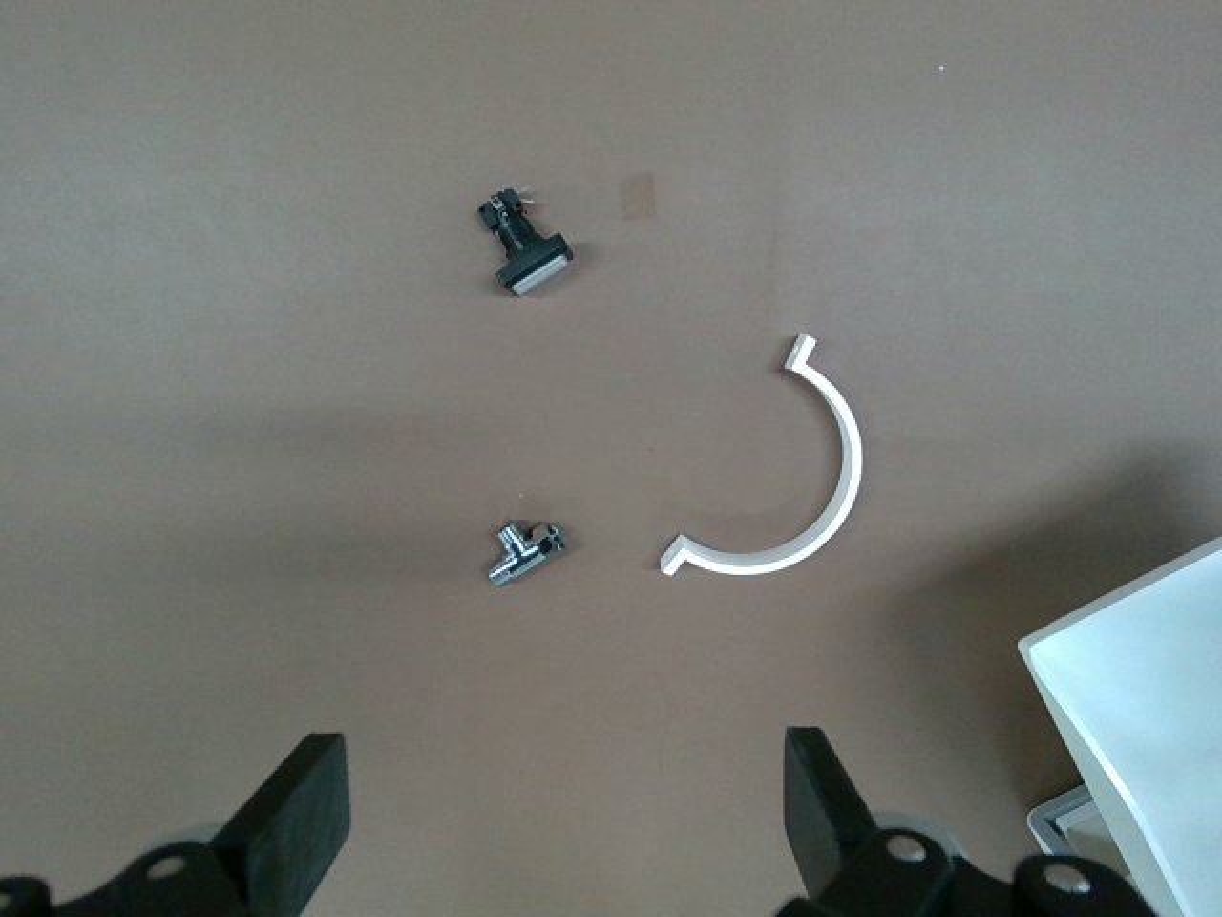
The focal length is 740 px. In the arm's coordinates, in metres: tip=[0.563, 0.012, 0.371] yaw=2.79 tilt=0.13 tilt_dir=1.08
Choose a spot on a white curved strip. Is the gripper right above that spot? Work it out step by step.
White curved strip: pixel (684, 553)
Where the gripper would land: (611, 442)
Offset right in the image ≈ 0.051 m
Offset up in the image ≈ -0.078 m
Image right, in the arm's axes = (cos(yaw), sin(yaw)) = (cos(2.79), sin(2.79)) = (-0.939, 0.344)
Image up, in the arm's axes = (-sin(yaw), cos(yaw)) = (-0.344, -0.939)
Move = offset right × image right + offset up × image up = 0.051 × (-0.939, 0.344) + (-0.078) × (-0.344, -0.939) = (-0.021, 0.091) m
Goal = tip + move = (0.563, 0.012) + (-0.021, 0.091) = (0.542, 0.103) m
Length of the move = √((-0.021)² + 0.091²) = 0.093 m
Lined up (within 0.02 m)? 0.093 ≥ 0.02, so no
